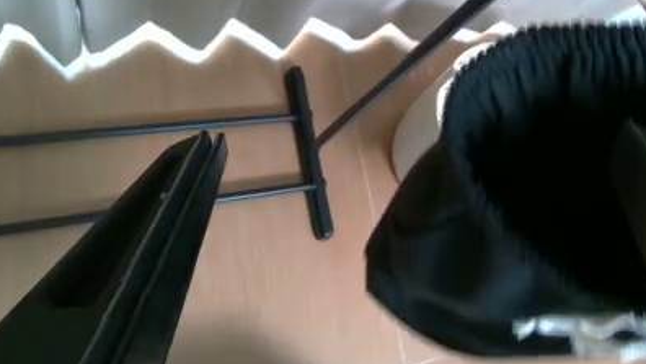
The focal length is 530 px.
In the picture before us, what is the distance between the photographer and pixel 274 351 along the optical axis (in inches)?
43.42

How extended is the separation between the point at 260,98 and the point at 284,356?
1.806 ft

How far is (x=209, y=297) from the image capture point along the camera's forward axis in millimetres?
1078

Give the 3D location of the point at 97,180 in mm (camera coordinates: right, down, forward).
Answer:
(-422, -4, 1050)

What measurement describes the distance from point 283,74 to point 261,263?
0.425 m

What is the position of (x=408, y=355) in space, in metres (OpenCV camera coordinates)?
(0.196, 0.392, 1.198)

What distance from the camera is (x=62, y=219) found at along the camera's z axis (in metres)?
1.014

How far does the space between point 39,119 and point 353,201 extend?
0.640m

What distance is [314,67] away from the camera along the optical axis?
124.5 centimetres

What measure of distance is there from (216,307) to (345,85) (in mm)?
582

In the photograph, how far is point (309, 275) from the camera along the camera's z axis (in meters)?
1.151

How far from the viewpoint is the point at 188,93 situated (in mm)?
1142

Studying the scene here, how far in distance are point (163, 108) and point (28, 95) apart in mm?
237

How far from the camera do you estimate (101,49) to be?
1.063 metres

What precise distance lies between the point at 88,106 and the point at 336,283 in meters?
0.613

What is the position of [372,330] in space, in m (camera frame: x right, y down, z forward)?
(0.112, 0.327, 1.174)

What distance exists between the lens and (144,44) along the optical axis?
1.115 meters

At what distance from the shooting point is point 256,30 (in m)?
1.124
